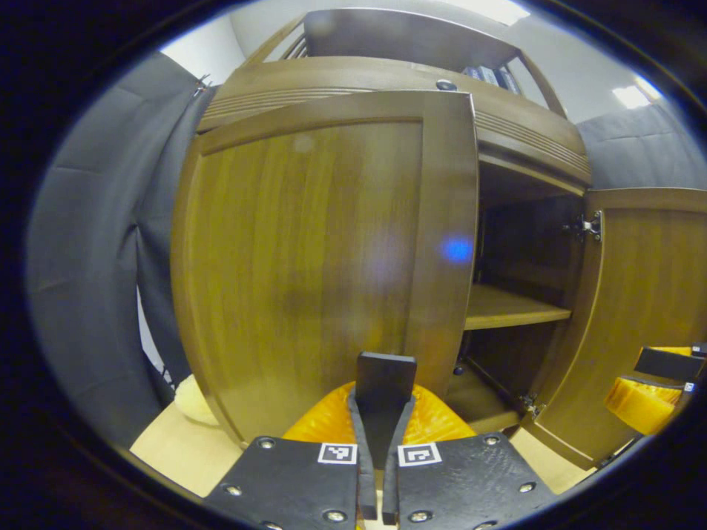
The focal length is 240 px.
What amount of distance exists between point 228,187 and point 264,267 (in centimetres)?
8.8

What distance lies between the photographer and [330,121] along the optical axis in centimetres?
14.0

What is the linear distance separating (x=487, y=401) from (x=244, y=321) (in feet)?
1.881

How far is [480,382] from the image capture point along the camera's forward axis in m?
0.511

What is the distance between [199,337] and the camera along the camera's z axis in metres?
0.210

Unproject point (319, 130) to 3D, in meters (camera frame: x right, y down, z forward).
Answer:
(-0.027, -0.110, 0.144)

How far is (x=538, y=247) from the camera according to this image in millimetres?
372

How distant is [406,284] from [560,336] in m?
0.380

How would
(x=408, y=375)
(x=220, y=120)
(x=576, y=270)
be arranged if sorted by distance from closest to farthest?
1. (x=408, y=375)
2. (x=220, y=120)
3. (x=576, y=270)

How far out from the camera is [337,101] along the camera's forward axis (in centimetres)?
13.4

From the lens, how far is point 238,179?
170 mm

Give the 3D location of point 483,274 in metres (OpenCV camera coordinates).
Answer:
(0.376, 0.032, 0.617)

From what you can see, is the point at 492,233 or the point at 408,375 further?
the point at 492,233

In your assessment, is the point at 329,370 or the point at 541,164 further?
the point at 541,164

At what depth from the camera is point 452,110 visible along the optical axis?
112 millimetres

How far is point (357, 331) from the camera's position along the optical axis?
0.499ft

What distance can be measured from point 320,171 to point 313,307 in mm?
105

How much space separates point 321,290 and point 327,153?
10.6 centimetres

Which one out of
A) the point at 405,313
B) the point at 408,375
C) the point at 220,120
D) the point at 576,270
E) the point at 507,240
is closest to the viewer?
the point at 408,375

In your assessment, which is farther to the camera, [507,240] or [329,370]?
[507,240]

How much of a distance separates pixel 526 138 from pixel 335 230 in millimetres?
303

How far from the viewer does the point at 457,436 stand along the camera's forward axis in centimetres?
6.6

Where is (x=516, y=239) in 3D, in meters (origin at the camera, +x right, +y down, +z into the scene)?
(0.376, -0.069, 0.454)
